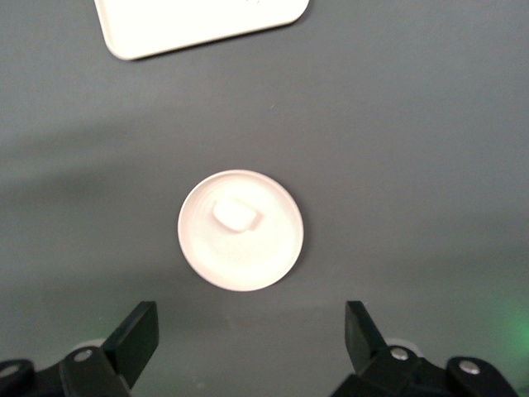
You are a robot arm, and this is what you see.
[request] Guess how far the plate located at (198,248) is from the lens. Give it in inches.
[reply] Around 20.6 inches.
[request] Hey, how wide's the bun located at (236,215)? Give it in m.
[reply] I'd say 0.045 metres.
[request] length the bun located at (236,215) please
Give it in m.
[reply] 0.067 metres or so.
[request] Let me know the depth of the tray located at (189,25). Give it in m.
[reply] The depth is 0.464 metres.
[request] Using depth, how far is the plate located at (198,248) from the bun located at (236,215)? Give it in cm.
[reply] The distance is about 9.6 centimetres.
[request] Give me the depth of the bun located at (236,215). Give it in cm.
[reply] I'd estimate 48.3 centimetres.
